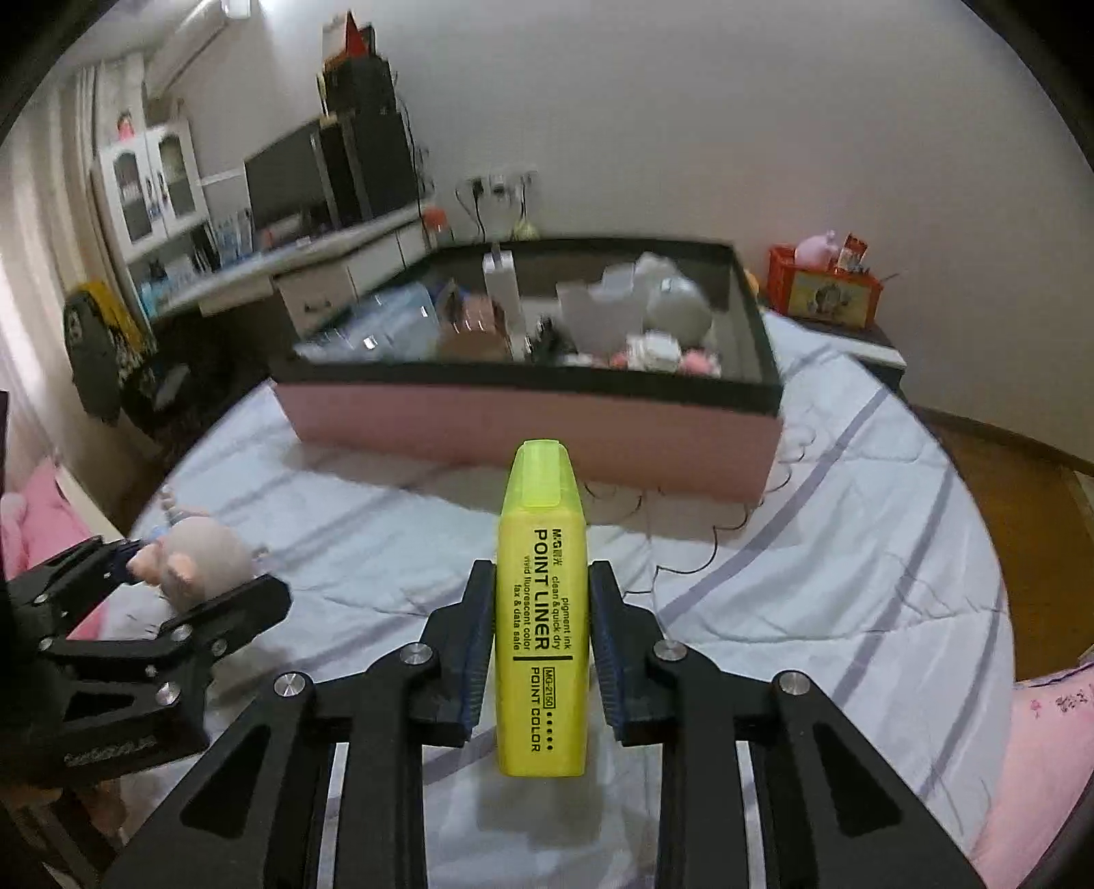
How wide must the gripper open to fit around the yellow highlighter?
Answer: 2.3 cm
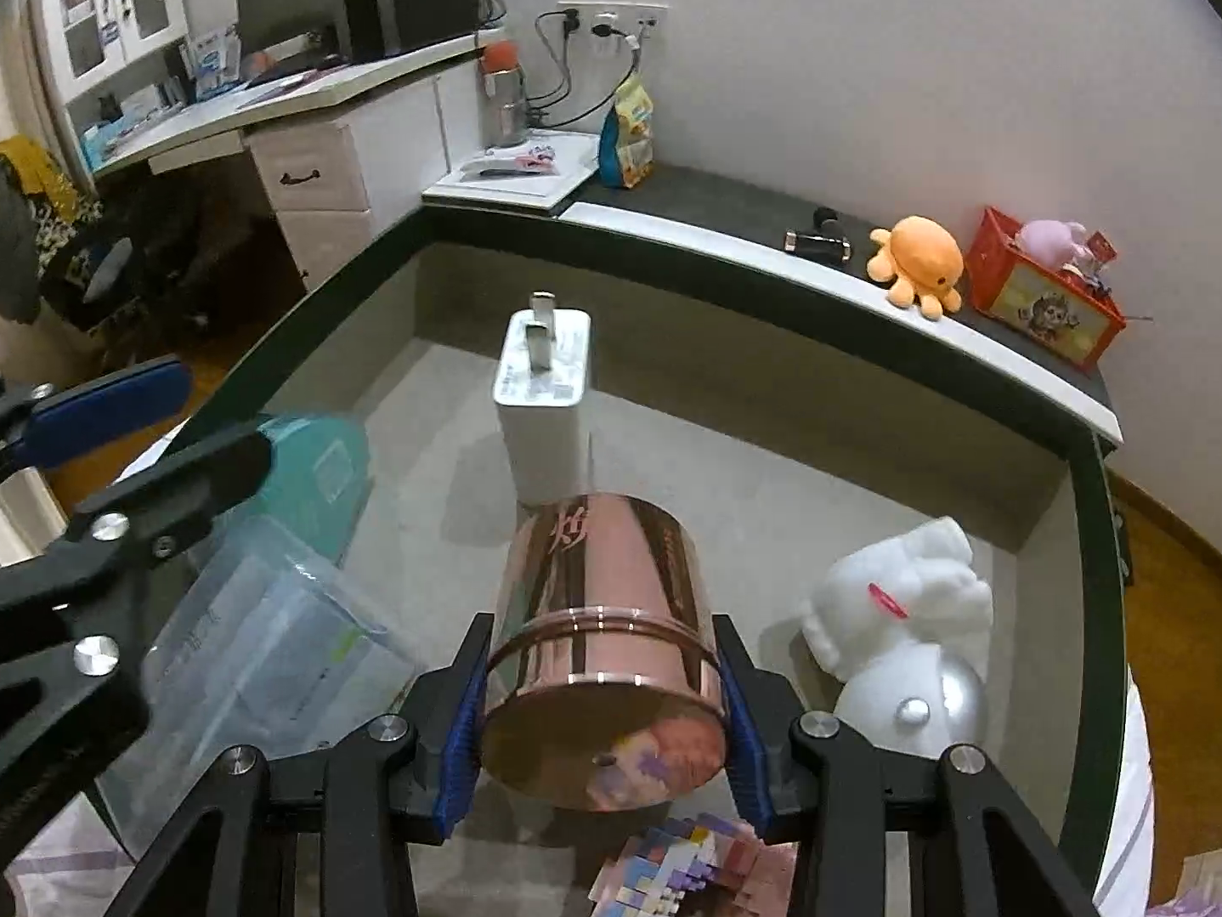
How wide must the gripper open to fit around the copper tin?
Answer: 3.8 cm
